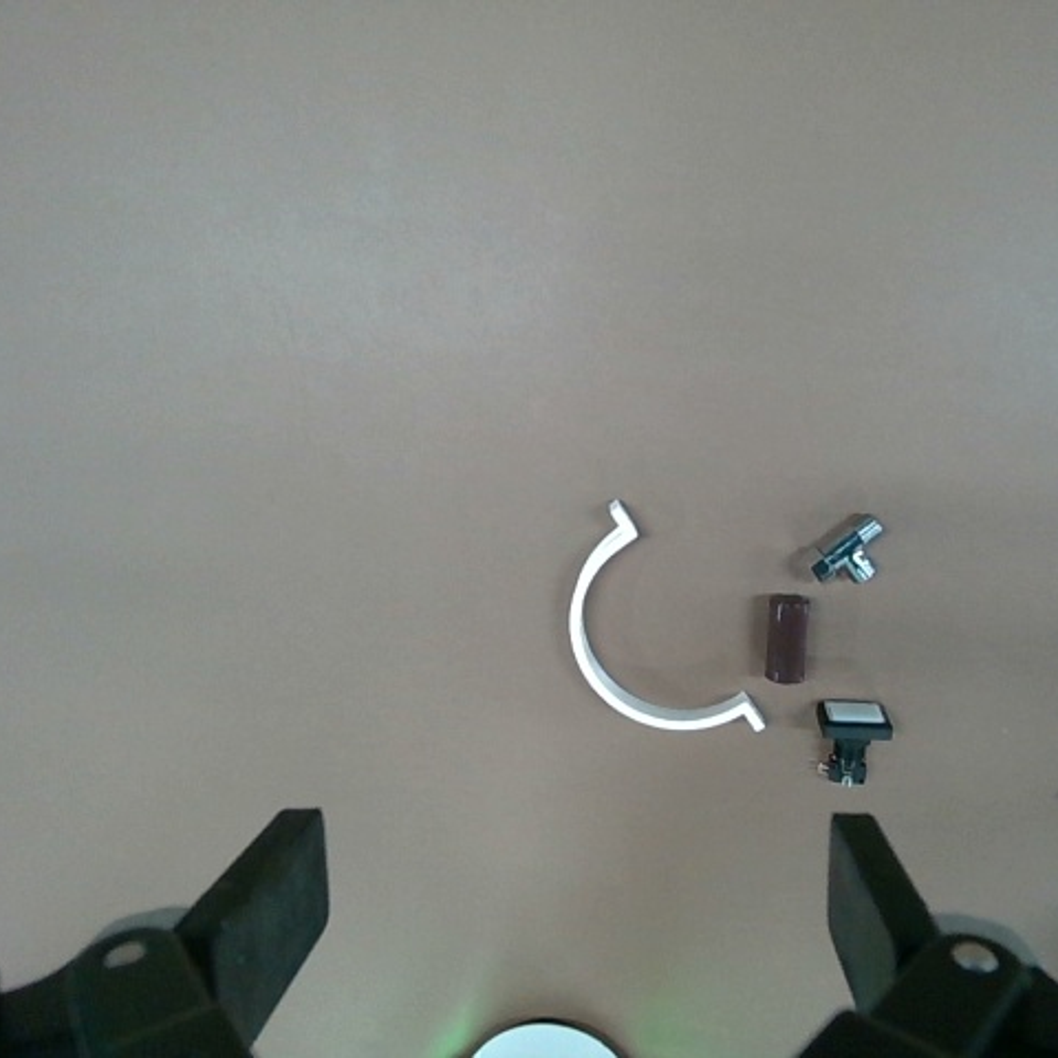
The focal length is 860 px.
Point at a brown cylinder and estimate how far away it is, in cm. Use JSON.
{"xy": [787, 611], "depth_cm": 61.2}
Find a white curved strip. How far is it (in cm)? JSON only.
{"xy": [739, 706], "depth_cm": 63.2}
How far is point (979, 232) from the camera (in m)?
0.580
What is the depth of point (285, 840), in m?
0.138
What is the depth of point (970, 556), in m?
0.625
